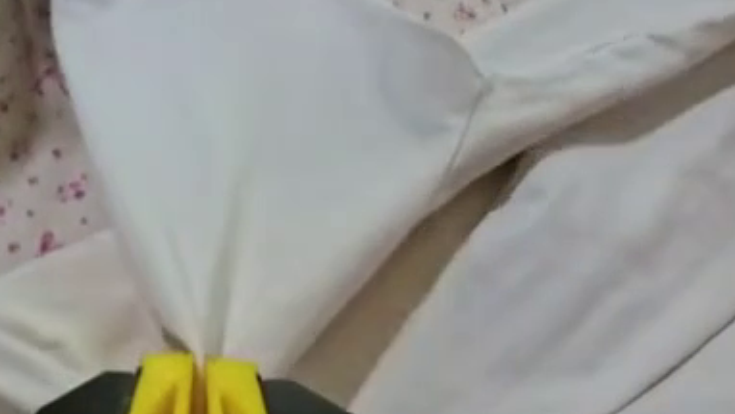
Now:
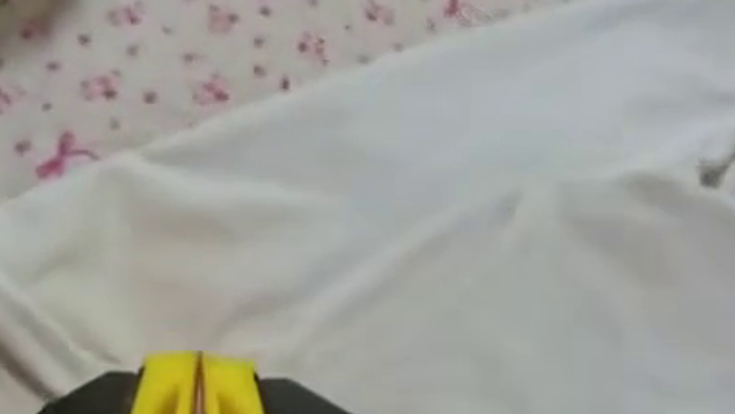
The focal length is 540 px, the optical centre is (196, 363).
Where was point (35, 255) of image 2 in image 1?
[19, 334]
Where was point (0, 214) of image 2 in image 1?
out of view
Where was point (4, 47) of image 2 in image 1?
out of view
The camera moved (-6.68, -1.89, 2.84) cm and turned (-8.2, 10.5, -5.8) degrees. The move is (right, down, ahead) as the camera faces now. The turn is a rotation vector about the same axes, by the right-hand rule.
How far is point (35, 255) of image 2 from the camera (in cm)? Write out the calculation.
Same point in image 1: (19, 334)
Lens distortion: small
With the camera's turn undone = (19, 334) rotated by (8.2, -10.5, 5.8) degrees = (-96, 224)
Parallax in x = -96 - 35 = -131 px
Pixels from centre = -96 - 196 = -292 px
Depth = (focal length · move right - pixels from centre · move ahead) / parallax = (540 · (-6.68) - (-292) · 2.84) / (-131) = (-3607.2 - (-829.28)) / (-131) = -2777.92 / (-131) = 21.2 cm
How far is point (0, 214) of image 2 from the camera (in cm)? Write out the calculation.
Same point in image 1: out of view, so can't triangulate
Estimated depth ≈ 21.1 cm
